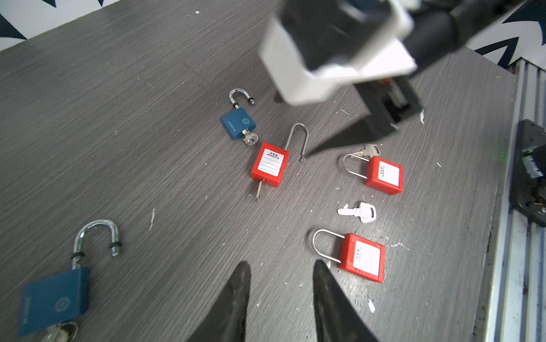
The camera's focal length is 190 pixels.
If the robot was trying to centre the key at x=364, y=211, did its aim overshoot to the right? No.
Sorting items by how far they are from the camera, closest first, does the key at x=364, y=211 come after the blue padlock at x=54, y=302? Yes.
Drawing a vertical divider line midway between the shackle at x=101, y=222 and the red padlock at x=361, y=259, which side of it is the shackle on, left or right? Left.
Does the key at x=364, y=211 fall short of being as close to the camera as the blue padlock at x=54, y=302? Yes.
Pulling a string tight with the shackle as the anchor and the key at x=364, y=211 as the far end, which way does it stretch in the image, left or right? Right.
